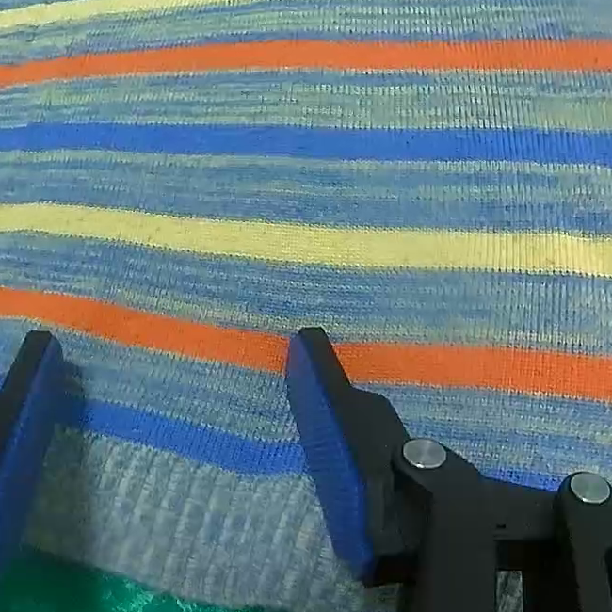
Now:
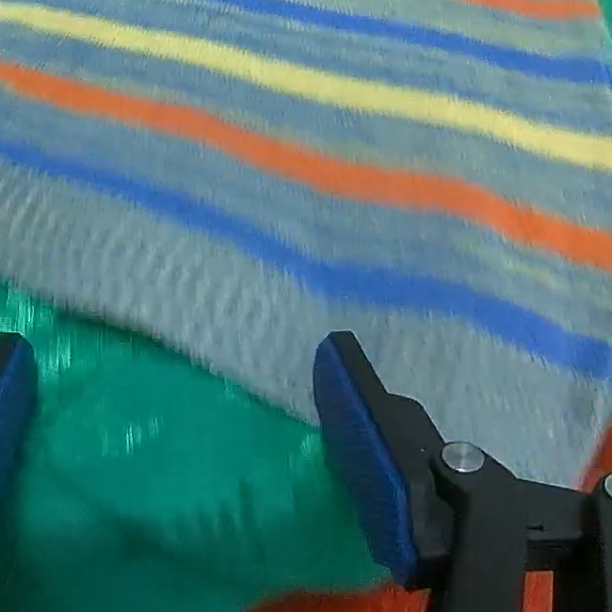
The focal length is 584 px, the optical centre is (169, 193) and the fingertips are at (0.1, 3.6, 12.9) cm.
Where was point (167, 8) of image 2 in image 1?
[202, 177]
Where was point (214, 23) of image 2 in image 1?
[265, 188]
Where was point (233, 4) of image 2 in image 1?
[282, 152]
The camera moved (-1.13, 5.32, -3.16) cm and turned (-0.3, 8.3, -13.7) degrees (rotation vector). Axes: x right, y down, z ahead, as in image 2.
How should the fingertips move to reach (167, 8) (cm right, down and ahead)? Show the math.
In image 1: (202, 177)
Lens distortion: small
Without the rotation = (202, 177) rotated by (0.3, -8.3, 13.7) degrees = (121, 172)
Parallax in y = 172 − 8 = 164 px
Pixels from centre = 172 − 193 = -21 px
Depth = (focal length × move down − pixels from centre × move ahead) ÷ parallax = (584 × 5.32 − (-21) × (-3.16)) ÷ 164 = (3106.88 − 66.36) ÷ 164 = 3040.52 ÷ 164 = 18.5 cm
Right of the camera ≈ -0.1 cm
Down from the camera ≈ -6.1 cm
Offset = (right, down, depth) − fingertips = (-0.1, -6.1, 18.5) − (0.1, 3.6, 12.9) = (-0.2, -9.7, 5.6) cm
Would the fingertips close on that exact spot? no
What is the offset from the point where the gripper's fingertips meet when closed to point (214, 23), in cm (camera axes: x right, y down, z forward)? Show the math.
In image 1: (265, 188)
Lens distortion: small
Without the rotation = (265, 188) rotated by (0.3, -8.3, 13.7) degrees = (179, 198)
Parallax in y = 198 − 23 = 175 px
Pixels from centre = 198 − 193 = 5 px
Depth = (focal length × move down − pixels from centre × move ahead) ÷ parallax = (584 × 5.32 − 5 × (-3.16)) ÷ 175 = (3106.88 − (-15.8)) ÷ 175 = 3122.68 ÷ 175 = 17.8 cm
Right of the camera ≈ 1.4 cm
Down from the camera ≈ -5.4 cm
Offset = (right, down, depth) − fingertips = (1.4, -5.4, 17.8) − (0.1, 3.6, 12.9) = (1.3, -9.0, 4.9) cm
Would the fingertips close on that exact spot? no
